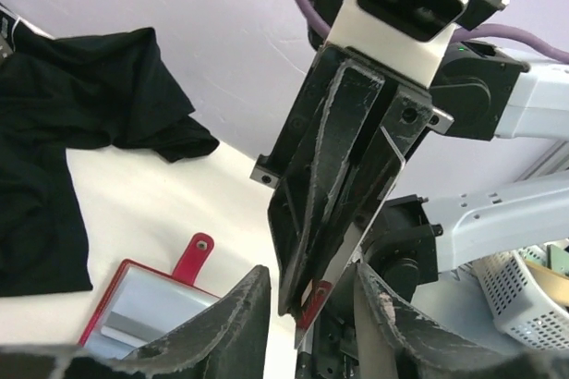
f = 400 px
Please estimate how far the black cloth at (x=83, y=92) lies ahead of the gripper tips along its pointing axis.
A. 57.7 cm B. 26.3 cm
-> B
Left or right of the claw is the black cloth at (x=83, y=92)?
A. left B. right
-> A
